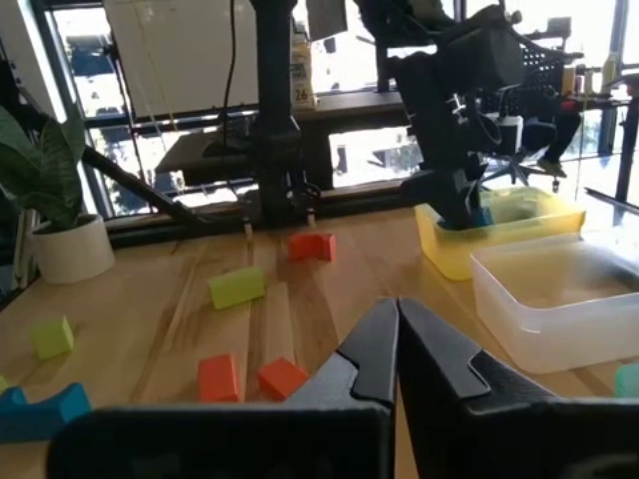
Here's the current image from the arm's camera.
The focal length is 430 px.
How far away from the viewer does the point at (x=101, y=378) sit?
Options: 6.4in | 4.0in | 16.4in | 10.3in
16.4in
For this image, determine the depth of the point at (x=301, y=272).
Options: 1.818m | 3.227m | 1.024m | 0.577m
0.577m
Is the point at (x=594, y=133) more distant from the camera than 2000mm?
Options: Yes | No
Yes
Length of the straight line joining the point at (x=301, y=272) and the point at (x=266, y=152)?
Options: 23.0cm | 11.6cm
23.0cm
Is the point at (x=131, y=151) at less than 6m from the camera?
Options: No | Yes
Yes
